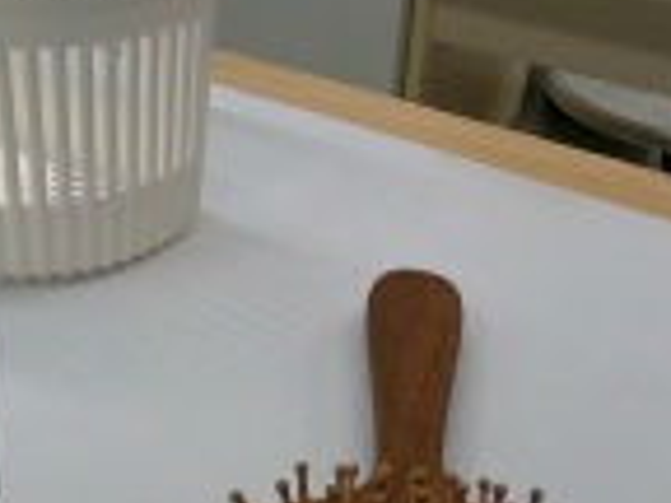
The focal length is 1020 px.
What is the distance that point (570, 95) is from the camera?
6.609ft

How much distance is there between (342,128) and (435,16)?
1143mm

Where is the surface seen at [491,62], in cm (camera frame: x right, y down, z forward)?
(28.4, -34.4, 185.1)

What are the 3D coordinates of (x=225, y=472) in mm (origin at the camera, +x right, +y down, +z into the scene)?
(-28, 57, 262)

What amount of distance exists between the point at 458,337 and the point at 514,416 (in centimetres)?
2.8

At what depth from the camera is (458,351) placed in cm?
29.9

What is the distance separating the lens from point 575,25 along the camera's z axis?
147.6 cm

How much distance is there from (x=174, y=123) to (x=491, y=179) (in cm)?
15.7

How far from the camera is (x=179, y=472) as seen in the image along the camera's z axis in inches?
10.28

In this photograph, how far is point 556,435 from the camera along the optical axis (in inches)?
11.32

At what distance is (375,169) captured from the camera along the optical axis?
0.44 meters

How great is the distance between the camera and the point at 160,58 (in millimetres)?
316

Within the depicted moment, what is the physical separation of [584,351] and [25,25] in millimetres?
197

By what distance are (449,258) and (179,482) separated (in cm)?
15.1

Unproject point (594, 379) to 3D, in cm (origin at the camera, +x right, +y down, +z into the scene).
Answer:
(8.0, 4.0, 31.3)

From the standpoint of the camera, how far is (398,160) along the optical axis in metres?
0.44

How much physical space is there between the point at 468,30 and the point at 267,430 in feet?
4.43

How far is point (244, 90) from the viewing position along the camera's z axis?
0.56m
